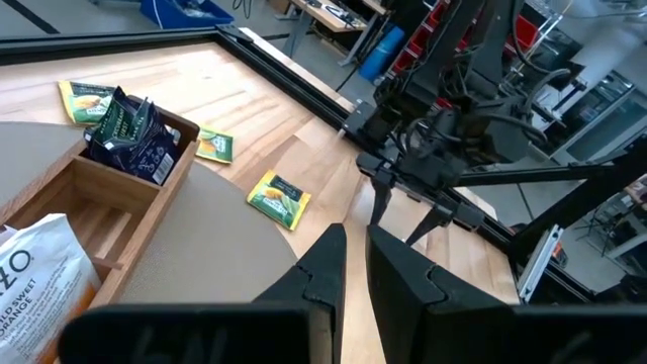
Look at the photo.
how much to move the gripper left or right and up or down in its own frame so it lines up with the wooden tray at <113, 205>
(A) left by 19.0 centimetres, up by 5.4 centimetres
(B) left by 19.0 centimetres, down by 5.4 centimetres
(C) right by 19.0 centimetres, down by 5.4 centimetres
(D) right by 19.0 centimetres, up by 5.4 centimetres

B

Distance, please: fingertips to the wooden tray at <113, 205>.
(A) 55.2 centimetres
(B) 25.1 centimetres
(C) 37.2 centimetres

B

